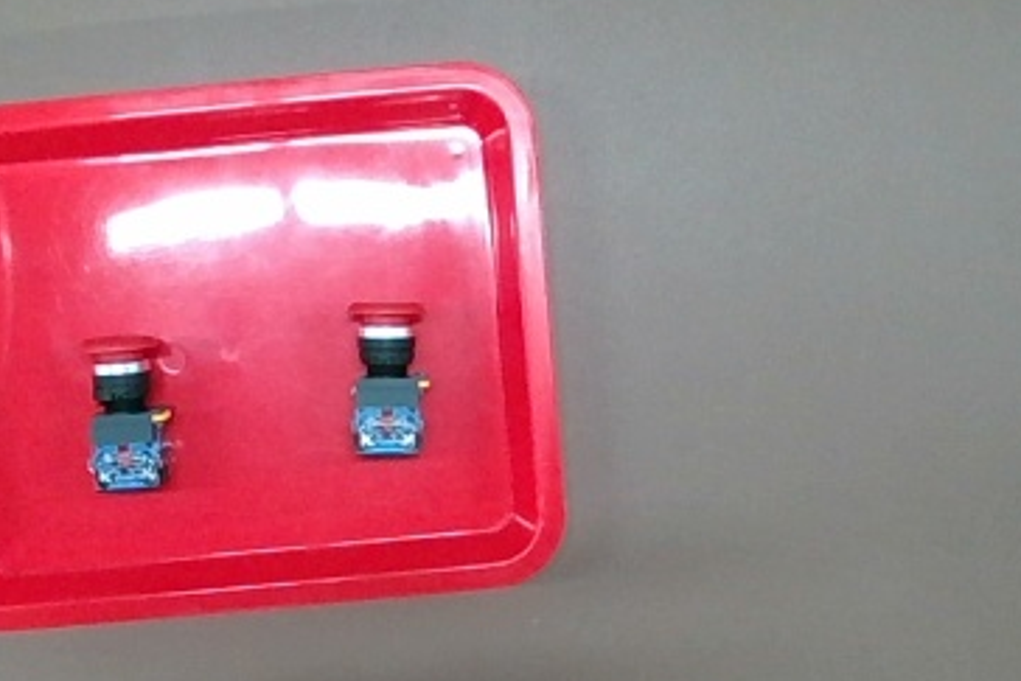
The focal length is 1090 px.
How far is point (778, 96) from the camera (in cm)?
56.0
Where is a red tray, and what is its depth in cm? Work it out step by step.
Location: (222, 217)
Opposite edges: (196, 88), (242, 607)
Span in the image = sqrt((242 - 196)^2 + (607 - 88)^2) = 521 px
Real span ≈ 25.9 cm
Distance = focal length * real span / span in the image = 1090 * 25.9 / 521 = 54.2 cm
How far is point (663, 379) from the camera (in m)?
0.576
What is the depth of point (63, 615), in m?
0.559
